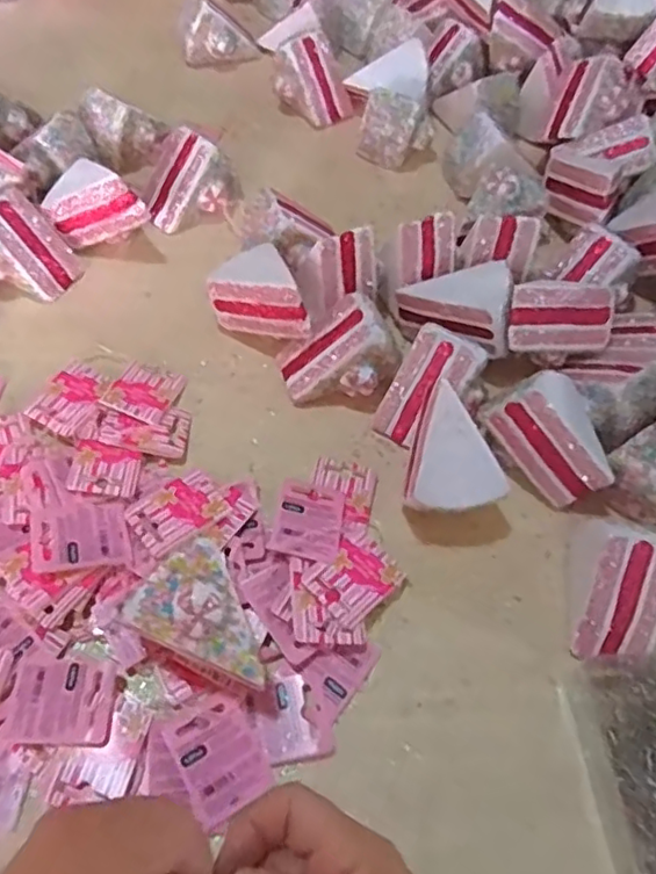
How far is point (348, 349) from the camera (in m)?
0.511
